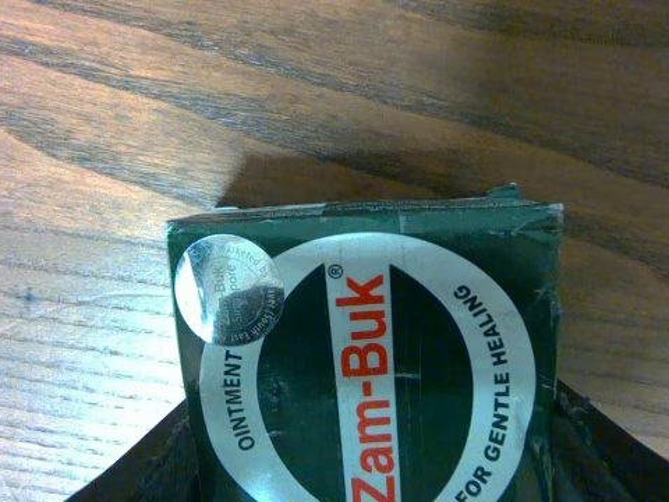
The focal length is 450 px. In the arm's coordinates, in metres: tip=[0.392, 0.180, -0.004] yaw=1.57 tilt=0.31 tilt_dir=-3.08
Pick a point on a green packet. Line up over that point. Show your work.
Green packet: pixel (368, 308)
Going straight down, the gripper lands at: (353, 414)
Offset right in the image ~ 0.003 m
Offset up in the image ~ 0.028 m
Image right, in the arm's axes = (cos(yaw), sin(yaw)) = (cos(1.57), sin(1.57)) = (0.001, 1.000)
Image up, in the arm's axes = (-sin(yaw), cos(yaw)) = (-1.000, 0.001)
Move = offset right * image right + offset up * image up = 0.003 * (0.001, 1.000) + 0.028 * (-1.000, 0.001) = (-0.028, 0.003) m
New position = tip + move = (0.392, 0.180) + (-0.028, 0.003) = (0.364, 0.183) m
Length of the move = sqrt((-0.028)**2 + 0.003**2) = 0.028 m
Lined up before the move (within 0.02 m)? 0.028 >= 0.02, so no
